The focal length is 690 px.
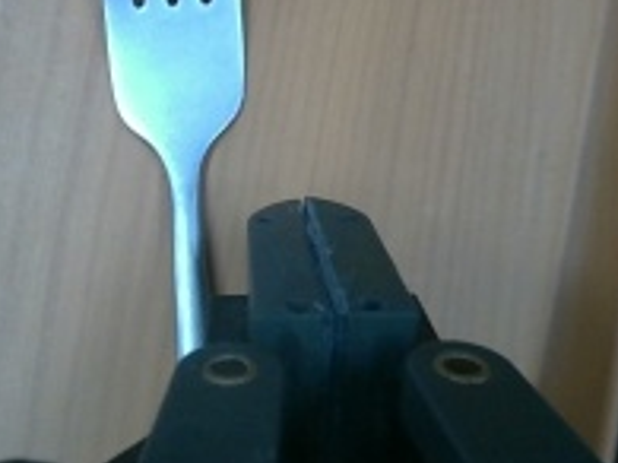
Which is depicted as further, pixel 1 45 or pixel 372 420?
pixel 1 45

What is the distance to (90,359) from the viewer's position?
117 mm

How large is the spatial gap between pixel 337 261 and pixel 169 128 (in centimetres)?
5.0

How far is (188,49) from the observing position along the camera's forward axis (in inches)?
4.83

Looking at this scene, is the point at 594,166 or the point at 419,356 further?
the point at 594,166

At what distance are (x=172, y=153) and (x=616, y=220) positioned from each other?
0.080 metres

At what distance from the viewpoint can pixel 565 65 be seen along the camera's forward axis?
133 millimetres

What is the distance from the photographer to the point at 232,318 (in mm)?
87

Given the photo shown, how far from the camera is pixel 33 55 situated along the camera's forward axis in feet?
0.395

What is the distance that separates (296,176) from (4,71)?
0.056 m

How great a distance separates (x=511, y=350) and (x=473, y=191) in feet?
0.095

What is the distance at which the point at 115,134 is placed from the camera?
0.397 ft

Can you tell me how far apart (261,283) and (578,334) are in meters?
0.070

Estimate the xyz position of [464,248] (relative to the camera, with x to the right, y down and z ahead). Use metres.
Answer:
(0.028, 0.003, 0.127)

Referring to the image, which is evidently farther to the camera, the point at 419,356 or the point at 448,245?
the point at 448,245

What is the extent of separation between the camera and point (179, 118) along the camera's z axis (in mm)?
121

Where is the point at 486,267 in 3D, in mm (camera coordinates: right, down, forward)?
(32, 6, 127)

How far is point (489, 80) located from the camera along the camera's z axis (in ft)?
0.429

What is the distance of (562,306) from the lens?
12.8 centimetres

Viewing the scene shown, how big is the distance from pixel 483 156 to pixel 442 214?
0.013 metres

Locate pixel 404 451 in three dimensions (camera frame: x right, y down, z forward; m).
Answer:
(0.010, 0.023, 0.072)
